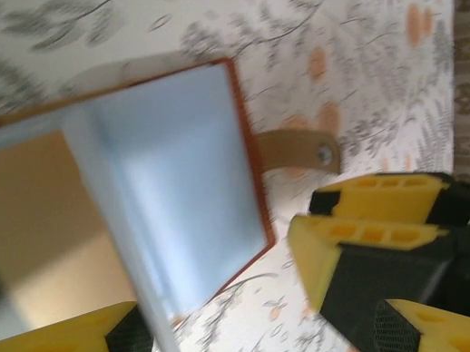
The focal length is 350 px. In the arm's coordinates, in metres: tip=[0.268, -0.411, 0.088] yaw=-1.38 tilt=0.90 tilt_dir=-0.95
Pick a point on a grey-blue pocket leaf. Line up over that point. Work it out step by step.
Grey-blue pocket leaf: at (118, 232)
Going straight down, the gripper lands at: (137, 266)
Gap right in the picture: about -0.006 m
Gap up in the picture: about 0.014 m
Picture right, in the arm's axes = (cos(yaw), sin(yaw)) = (cos(-1.38), sin(-1.38)) = (0.190, -0.982)
Picture up, in the arm's axes = (-sin(yaw), cos(yaw)) = (0.982, 0.190)
Move = gap right * picture right + gap up * picture up = -0.006 * (0.190, -0.982) + 0.014 * (0.982, 0.190) = (0.013, 0.009) m
Target = tip + move = (0.268, -0.411) + (0.013, 0.009) = (0.281, -0.402) m
Distance to move = sqrt(0.013^2 + 0.009^2) = 0.016 m
Lined up to begin with (within 0.02 m)? 0.016 < 0.02, so yes
